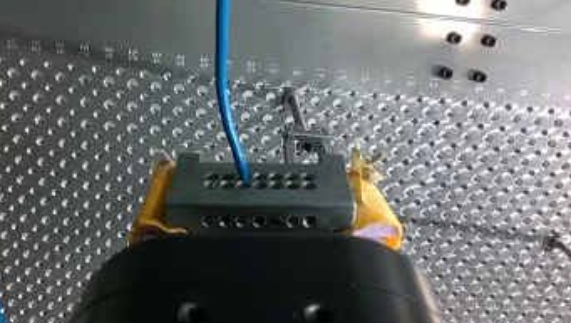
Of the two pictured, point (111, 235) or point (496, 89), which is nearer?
point (496, 89)

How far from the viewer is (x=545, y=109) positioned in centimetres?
45.8

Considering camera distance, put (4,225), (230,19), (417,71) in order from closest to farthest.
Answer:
(230,19) < (417,71) < (4,225)

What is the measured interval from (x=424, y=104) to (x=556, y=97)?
0.116 meters

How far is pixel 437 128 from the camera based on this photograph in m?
0.459

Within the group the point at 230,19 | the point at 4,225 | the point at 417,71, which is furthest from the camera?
the point at 4,225

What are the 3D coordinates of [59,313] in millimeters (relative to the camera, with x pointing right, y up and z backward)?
(-233, -157, -511)

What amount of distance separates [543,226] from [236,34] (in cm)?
34.9

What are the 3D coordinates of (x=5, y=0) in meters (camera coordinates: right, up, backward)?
(-0.225, 0.129, -0.391)

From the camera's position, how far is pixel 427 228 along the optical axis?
0.499 metres

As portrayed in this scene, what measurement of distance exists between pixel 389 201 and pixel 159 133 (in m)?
0.224

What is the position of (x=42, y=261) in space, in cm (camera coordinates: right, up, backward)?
(-23.9, -9.9, -48.5)

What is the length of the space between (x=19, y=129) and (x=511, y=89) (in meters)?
0.434

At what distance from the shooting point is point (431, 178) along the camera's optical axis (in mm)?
478

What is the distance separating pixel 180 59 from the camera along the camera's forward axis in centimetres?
41.9

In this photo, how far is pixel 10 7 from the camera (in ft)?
1.290

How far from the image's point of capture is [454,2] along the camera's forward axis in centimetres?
41.7

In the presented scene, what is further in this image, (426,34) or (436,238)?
(436,238)

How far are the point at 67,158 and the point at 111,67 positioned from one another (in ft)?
0.314

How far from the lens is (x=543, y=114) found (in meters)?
0.460

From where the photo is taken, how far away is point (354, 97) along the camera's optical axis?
442 millimetres

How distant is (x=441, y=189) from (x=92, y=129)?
0.325m
